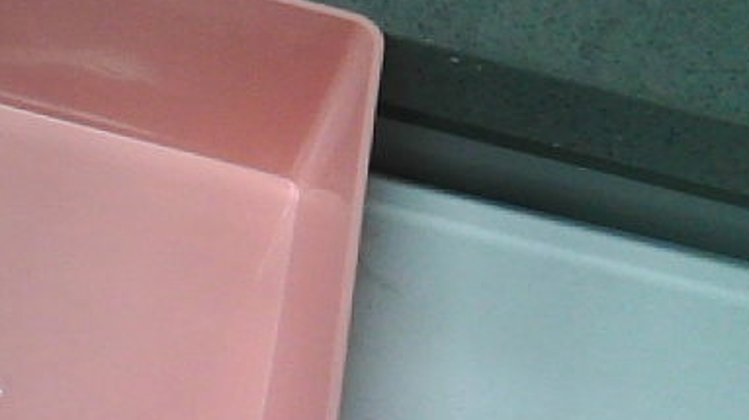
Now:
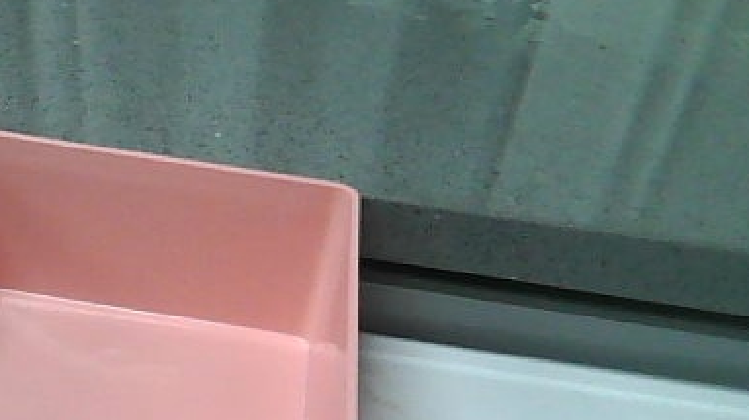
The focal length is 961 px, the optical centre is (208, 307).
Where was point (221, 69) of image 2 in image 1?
out of view
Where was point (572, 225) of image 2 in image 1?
[637, 89]
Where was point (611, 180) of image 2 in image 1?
[696, 11]
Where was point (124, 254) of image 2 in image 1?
[82, 67]
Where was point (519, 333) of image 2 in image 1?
[540, 187]
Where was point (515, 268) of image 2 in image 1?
[555, 128]
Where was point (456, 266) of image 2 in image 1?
[486, 118]
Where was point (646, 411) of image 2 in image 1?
[661, 294]
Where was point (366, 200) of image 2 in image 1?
[391, 33]
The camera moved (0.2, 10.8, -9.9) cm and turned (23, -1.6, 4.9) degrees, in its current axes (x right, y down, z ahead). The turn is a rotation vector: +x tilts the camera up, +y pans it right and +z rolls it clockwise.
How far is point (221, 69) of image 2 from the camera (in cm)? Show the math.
Match in image 1: out of view, so can't triangulate
Estimated depth ≈ 67.2 cm
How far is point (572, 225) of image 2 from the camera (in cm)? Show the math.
Match in image 1: (637, 89)
Lens distortion: small
Without the rotation = (637, 89) rotated by (-23, 1.6, -4.9) degrees = (659, 442)
Shift in y = 442 - 225 = 217 px
Pixels from centre = 442 - 307 = 135 px
Depth = (focal length × move down - pixels from centre × move ahead) / shift = (961 × 10.8 - 135 × (-9.9)) / 217 = (10378.8 - (-1336.5)) / 217 = 11715.3 / 217 = 54.0 cm
